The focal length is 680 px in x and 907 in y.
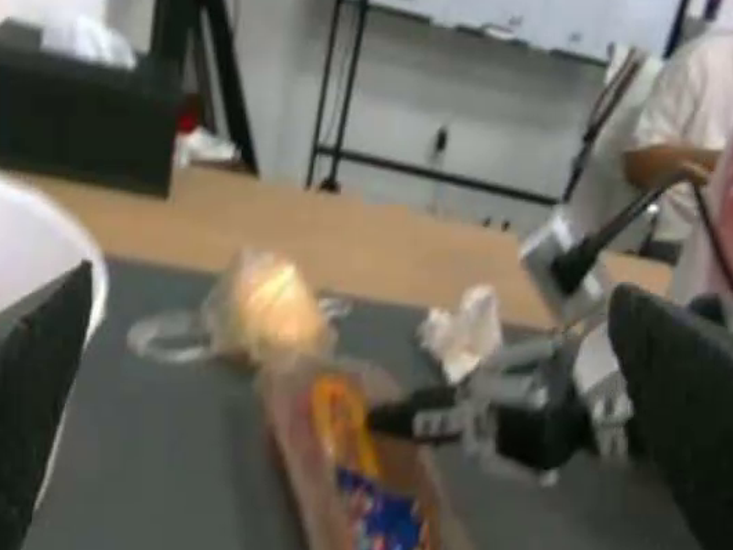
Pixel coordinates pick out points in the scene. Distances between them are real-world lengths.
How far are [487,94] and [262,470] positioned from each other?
3150 mm

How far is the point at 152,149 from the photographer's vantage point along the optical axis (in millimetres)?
688

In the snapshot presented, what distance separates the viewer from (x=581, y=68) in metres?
3.501

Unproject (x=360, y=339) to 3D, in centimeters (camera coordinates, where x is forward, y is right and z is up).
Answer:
(59.0, -0.6, -4.2)

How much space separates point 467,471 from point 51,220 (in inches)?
12.09

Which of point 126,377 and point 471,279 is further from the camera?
point 471,279

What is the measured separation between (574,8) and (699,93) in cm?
122.1

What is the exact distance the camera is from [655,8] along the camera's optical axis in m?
3.361

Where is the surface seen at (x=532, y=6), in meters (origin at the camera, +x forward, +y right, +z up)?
(3.174, 0.741, 0.914)

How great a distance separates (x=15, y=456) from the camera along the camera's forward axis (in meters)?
0.093

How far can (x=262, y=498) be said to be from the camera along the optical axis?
0.401 metres

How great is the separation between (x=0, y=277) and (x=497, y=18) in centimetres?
299.3

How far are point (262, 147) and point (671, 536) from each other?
279.6cm

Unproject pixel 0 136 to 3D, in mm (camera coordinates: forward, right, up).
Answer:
(640, -365, 105)

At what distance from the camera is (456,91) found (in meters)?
3.351

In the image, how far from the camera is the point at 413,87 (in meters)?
3.282

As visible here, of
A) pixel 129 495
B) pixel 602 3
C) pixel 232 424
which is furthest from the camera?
pixel 602 3

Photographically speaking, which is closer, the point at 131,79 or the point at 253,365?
the point at 253,365

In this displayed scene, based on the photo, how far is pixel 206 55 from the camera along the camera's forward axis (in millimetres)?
2669

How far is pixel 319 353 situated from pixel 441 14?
2.734 m

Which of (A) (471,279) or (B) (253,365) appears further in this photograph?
(A) (471,279)

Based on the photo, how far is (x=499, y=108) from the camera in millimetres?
3451

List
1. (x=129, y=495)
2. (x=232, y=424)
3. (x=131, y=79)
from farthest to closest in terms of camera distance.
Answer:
(x=131, y=79)
(x=232, y=424)
(x=129, y=495)
